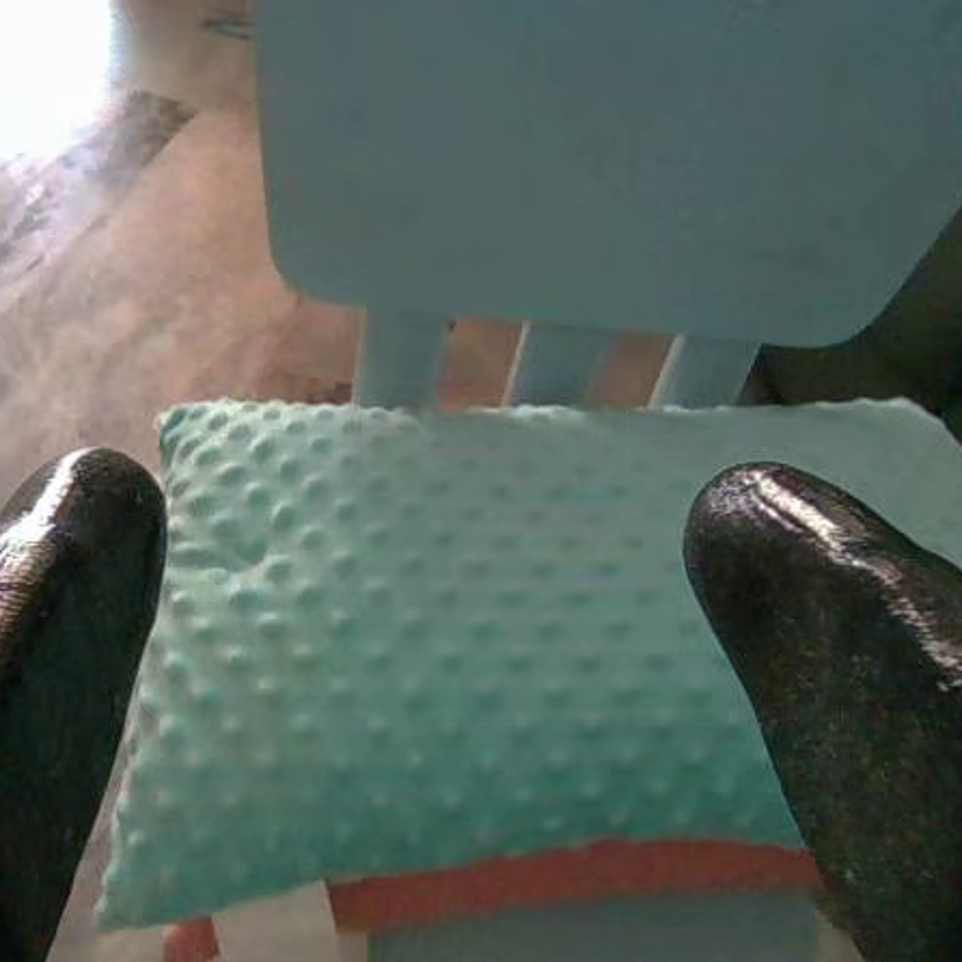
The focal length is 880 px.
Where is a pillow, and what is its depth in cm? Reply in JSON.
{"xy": [477, 641], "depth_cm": 37.1}
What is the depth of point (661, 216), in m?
0.46
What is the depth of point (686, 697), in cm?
36.5
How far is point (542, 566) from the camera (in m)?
0.40
